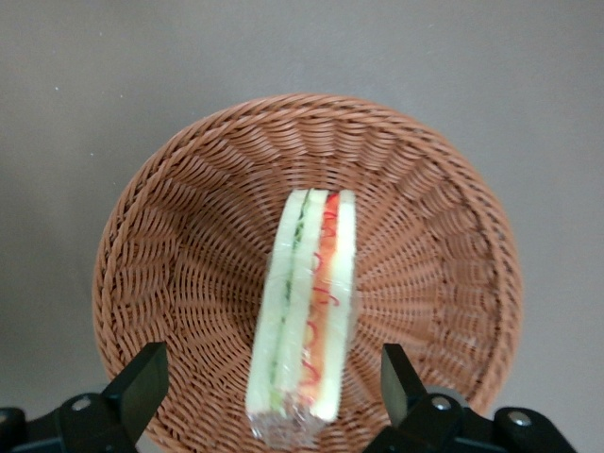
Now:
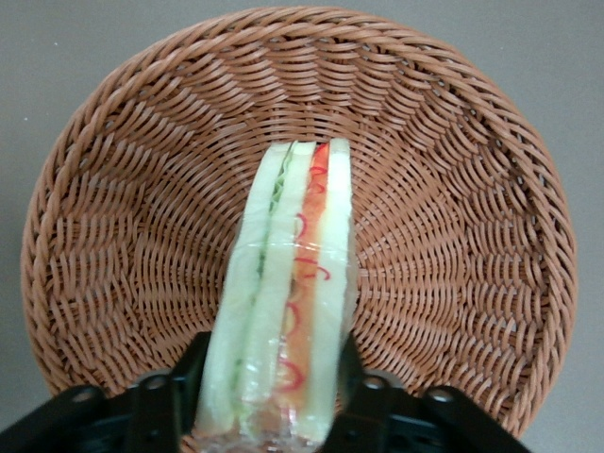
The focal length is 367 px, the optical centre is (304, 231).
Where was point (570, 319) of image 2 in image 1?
[515, 339]
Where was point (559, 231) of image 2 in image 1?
[509, 273]
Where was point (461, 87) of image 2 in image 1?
[442, 163]
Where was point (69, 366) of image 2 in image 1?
[123, 357]
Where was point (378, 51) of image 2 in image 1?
[381, 131]
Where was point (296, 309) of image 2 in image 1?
[314, 327]
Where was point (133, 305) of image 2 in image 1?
[170, 309]
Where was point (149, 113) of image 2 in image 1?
[200, 163]
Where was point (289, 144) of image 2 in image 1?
[306, 191]
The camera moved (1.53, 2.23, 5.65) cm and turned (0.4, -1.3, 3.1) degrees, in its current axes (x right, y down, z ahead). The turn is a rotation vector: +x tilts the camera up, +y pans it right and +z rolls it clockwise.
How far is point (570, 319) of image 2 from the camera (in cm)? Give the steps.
Match in image 1: (515, 339)
Lens distortion: small
With the camera's turn undone = (515, 339) rotated by (-0.4, 1.3, -3.1) degrees = (532, 331)
Parallax in x = 532 − 570 = -38 px
Pixels from centre = 532 − 304 = 228 px
Depth = (focal length × move right − pixels from centre × move ahead) ÷ parallax = (367 × 1.53 − 228 × 5.65) ÷ (-38) = (561.51 − 1288.2) ÷ (-38) = -726.69 ÷ (-38) = 19.1 cm
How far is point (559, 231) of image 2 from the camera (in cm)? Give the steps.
Match in image 1: (509, 273)
Lens distortion: small
With the camera's turn undone = (509, 273) rotated by (-0.4, 1.3, -3.1) degrees = (522, 265)
Parallax in x = 522 − 559 = -37 px
Pixels from centre = 522 − 304 = 218 px
Depth = (focal length × move right − pixels from centre × move ahead) ÷ parallax = (367 × 1.53 − 218 × 5.65) ÷ (-37) = (561.51 − 1231.7) ÷ (-37) = -670.19 ÷ (-37) = 18.1 cm
